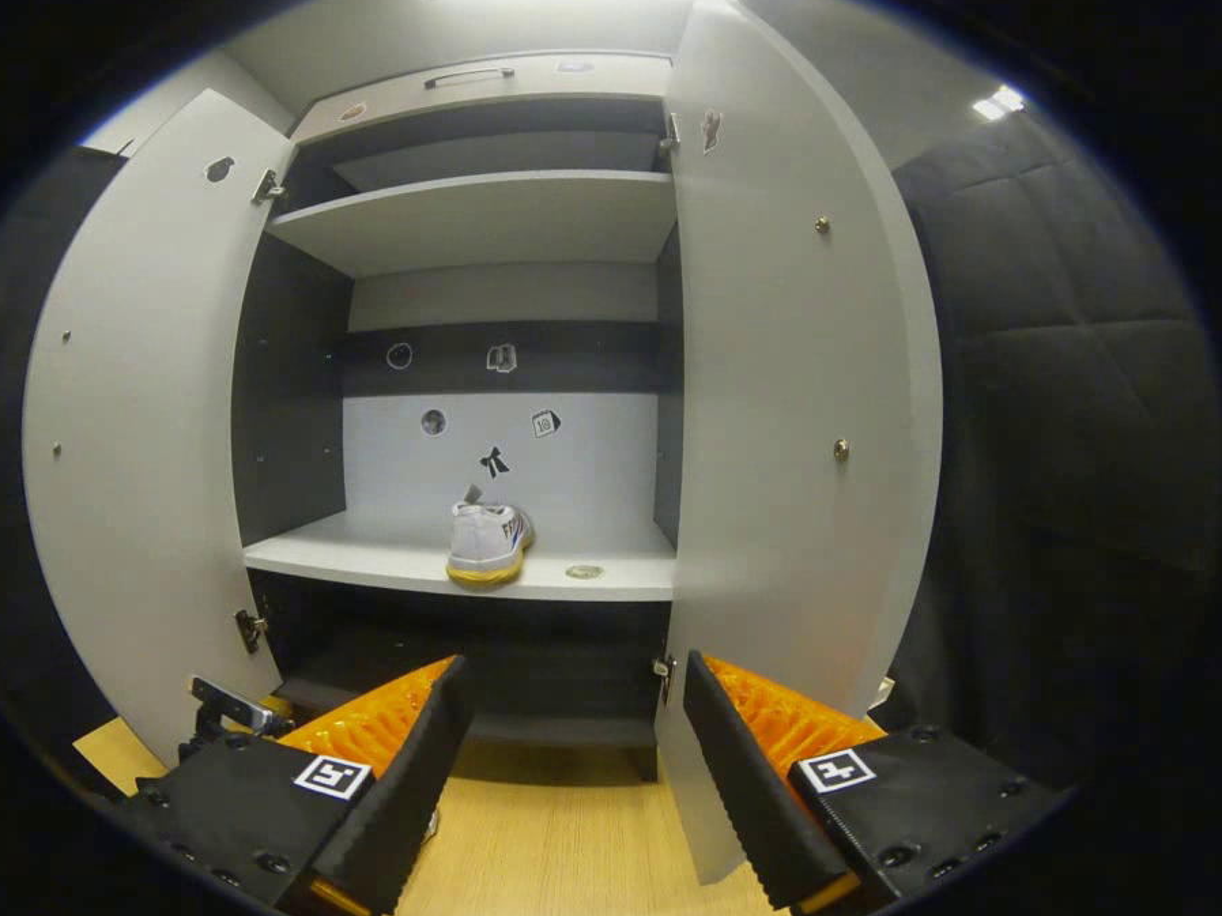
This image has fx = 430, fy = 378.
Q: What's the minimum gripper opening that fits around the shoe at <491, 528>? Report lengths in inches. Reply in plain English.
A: A grasp on the shoe at <491, 528> requires a jaw opening of about 2.6 in.
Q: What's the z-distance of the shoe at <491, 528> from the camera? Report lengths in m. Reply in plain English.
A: Seen from the camera, the shoe at <491, 528> lies at a depth of 0.349 m.
